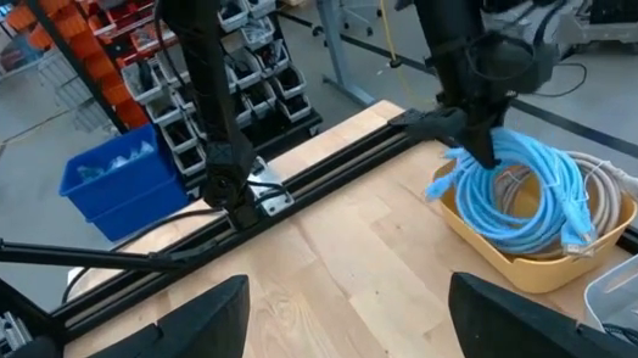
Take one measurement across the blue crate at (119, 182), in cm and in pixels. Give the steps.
Physical size ≈ 52.6 cm
Edge pixels: (65, 197), (157, 151)
Size in pixels = √((157 - 65)² + (197 - 151)²) = 103 px
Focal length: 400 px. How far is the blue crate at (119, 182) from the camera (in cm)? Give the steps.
Depth = focal length · physical size / size in pixels = 400 · 52.6 / 103 = 204.3 cm
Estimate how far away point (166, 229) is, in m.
0.764
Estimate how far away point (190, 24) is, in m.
0.432
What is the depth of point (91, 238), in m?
2.352
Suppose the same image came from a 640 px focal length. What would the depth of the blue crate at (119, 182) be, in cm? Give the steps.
Depth = focal length · physical size / size in pixels = 640 · 52.6 / 103 = 326.8 cm
